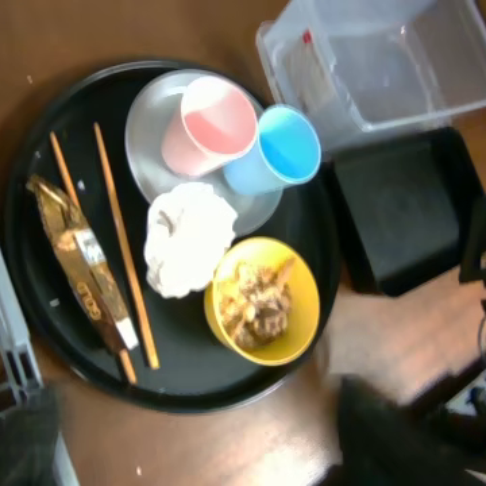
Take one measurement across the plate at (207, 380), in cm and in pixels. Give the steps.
Physical size: about 32.5 cm
Edge pixels: (74, 86), (196, 412)
Size in pixels = sqrt((196 - 74)^2 + (412 - 86)^2) = 348 px
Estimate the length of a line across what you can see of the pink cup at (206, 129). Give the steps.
Physical size: about 7.4 cm
Edge pixels: (174, 114), (248, 148)
Size in pixels = sqrt((248 - 174)^2 + (148 - 114)^2) = 81 px
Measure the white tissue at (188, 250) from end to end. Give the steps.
Physical size: about 10.5 cm
Edge pixels: (184, 294), (196, 183)
Size in pixels = sqrt((196 - 184)^2 + (294 - 183)^2) = 112 px
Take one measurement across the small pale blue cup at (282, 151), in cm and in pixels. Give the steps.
Physical size: about 9.1 cm
Edge pixels: (253, 193), (306, 119)
Size in pixels = sqrt((306 - 253)^2 + (193 - 119)^2) = 91 px
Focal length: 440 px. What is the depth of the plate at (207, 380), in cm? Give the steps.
Distance = focal length * physical size / size in pixels = 440 * 32.5 / 348 = 41.1 cm
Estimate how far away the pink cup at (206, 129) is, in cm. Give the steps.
Distance = focal length * physical size / size in pixels = 440 * 7.4 / 81 = 40.2 cm
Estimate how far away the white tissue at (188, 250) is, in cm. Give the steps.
Distance = focal length * physical size / size in pixels = 440 * 10.5 / 112 = 41.2 cm
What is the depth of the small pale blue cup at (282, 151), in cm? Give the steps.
Distance = focal length * physical size / size in pixels = 440 * 9.1 / 91 = 44.0 cm
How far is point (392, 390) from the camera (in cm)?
52.9
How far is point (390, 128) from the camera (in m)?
0.50
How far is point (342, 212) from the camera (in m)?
0.51
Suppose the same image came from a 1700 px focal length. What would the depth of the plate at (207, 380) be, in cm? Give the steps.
Distance = focal length * physical size / size in pixels = 1700 * 32.5 / 348 = 158.8 cm
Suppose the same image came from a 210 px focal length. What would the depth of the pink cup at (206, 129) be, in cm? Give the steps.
Distance = focal length * physical size / size in pixels = 210 * 7.4 / 81 = 19.2 cm
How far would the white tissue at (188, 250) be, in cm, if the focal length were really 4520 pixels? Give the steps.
Distance = focal length * physical size / size in pixels = 4520 * 10.5 / 112 = 423.8 cm
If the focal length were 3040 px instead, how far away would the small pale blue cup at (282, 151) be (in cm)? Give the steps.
Distance = focal length * physical size / size in pixels = 3040 * 9.1 / 91 = 304.0 cm
